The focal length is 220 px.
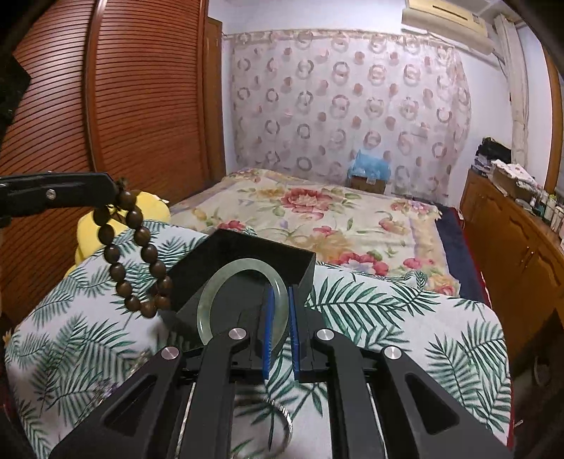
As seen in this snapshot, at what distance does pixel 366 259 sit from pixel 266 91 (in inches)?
72.11

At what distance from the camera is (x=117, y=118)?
0.61 meters

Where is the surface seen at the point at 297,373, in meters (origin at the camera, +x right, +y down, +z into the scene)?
(0.006, 0.048, 0.066)

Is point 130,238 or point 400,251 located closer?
point 130,238

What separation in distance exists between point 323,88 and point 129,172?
165.7cm

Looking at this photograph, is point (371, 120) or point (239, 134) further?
point (239, 134)

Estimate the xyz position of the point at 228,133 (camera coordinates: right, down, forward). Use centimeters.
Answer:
(-55.0, -110.6, 206.5)

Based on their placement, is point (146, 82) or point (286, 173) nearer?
point (146, 82)

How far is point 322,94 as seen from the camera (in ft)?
5.21

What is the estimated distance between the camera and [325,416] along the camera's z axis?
13.2cm

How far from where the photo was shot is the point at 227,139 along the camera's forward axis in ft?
6.87

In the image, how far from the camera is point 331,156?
187.6 cm

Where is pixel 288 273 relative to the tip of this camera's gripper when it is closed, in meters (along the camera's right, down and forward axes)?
(0.007, 0.002, 0.113)

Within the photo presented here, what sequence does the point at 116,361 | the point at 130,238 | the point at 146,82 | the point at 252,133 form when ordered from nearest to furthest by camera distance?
the point at 116,361 < the point at 130,238 < the point at 146,82 < the point at 252,133

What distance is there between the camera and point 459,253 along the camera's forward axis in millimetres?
728

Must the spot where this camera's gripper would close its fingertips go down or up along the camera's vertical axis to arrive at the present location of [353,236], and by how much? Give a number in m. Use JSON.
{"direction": "up", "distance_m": 0.045}

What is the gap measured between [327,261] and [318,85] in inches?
65.44

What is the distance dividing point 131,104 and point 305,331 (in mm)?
1072

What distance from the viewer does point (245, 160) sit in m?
2.20

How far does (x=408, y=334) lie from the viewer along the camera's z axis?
0.19m

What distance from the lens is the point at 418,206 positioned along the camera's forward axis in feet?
3.56

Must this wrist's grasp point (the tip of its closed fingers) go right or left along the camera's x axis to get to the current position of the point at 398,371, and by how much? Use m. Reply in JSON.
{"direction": "right", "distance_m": 0.038}

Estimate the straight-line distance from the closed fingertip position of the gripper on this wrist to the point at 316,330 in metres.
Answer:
0.05

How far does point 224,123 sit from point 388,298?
2283 millimetres

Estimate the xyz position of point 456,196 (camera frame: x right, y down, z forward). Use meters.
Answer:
(1.660, -0.393, 1.528)

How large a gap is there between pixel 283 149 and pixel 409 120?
122.3 centimetres

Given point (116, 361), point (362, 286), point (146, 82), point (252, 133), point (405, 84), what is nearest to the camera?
point (116, 361)
